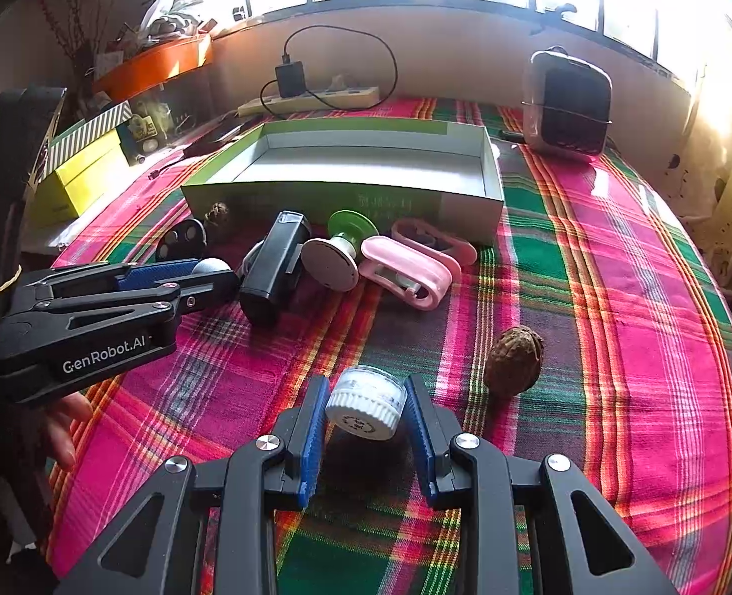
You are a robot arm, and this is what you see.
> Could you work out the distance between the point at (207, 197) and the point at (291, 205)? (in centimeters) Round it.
around 8 cm
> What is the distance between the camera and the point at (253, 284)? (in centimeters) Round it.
around 14 cm
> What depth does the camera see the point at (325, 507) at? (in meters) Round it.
around 0.10 m
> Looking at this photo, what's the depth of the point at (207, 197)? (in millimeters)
around 211 mm
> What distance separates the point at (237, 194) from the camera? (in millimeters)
around 203 mm
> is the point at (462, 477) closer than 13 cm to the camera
yes
